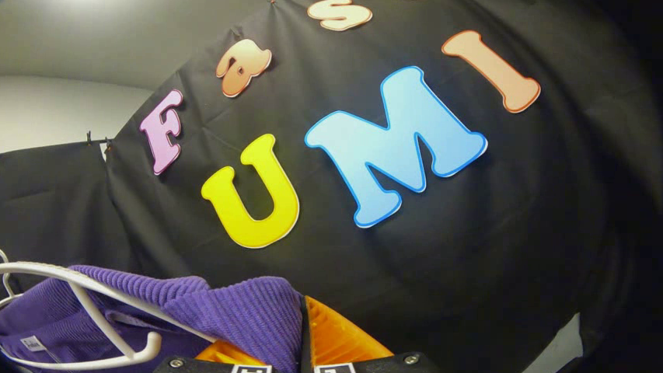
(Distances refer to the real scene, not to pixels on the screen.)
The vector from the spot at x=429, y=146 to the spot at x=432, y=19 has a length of 46 cm.
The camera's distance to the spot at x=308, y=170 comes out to 61 cm.
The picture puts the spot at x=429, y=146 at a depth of 52 cm.
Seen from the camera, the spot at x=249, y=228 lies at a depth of 65 cm.
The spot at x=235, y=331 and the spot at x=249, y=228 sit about 59 cm from each other.
